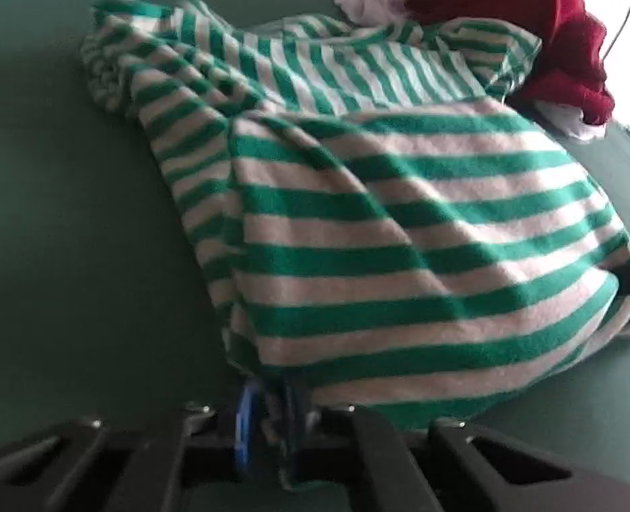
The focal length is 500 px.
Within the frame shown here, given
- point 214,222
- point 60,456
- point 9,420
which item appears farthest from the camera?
point 214,222

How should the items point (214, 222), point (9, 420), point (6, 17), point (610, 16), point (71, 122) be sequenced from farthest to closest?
point (610, 16) → point (6, 17) → point (71, 122) → point (214, 222) → point (9, 420)

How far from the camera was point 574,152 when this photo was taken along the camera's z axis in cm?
43.9

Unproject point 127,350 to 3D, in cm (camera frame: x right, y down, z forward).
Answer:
(-7.2, 3.6, 18.2)

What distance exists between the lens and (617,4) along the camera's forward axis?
0.78m

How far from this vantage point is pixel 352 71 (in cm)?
32.1

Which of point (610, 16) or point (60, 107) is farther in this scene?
point (610, 16)

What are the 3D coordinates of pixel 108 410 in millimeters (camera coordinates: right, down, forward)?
(-73, 55, 162)

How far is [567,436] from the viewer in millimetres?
206

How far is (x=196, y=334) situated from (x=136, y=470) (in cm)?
12.5

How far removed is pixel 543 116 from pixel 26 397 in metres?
0.46

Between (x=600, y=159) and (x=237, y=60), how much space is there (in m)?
0.39

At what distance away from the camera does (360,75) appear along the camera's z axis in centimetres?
32.1

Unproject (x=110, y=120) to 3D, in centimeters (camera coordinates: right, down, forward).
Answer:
(-12.4, -8.4, 28.3)

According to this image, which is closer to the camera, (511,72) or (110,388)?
(110,388)

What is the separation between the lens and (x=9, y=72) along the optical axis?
0.30 meters

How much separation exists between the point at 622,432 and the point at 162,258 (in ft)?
0.81

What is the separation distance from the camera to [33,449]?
0.251ft

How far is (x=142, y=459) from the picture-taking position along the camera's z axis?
0.08 meters

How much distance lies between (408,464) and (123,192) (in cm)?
21.0

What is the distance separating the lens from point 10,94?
281 millimetres

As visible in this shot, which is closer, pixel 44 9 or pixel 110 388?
pixel 110 388

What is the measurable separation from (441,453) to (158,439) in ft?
0.17
